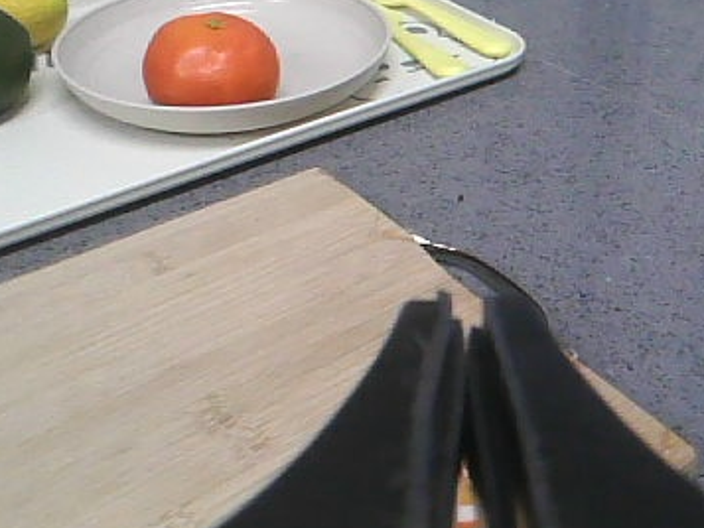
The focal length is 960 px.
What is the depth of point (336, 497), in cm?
7.4
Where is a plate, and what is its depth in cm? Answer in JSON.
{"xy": [330, 36], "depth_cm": 65.1}
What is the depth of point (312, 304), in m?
0.391
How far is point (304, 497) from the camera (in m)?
0.074
